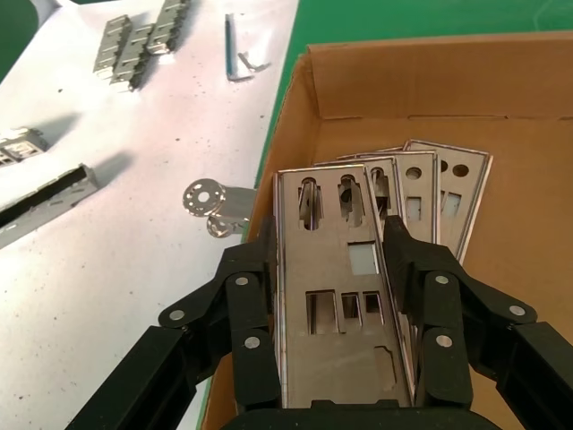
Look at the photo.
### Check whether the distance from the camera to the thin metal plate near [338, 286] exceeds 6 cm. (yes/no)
yes

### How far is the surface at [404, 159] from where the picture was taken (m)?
0.209 m

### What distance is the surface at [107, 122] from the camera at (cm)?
49.0 cm

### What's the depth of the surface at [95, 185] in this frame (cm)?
43.2 cm

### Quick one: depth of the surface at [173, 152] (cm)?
43.9 cm

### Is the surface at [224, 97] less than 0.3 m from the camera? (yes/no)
no

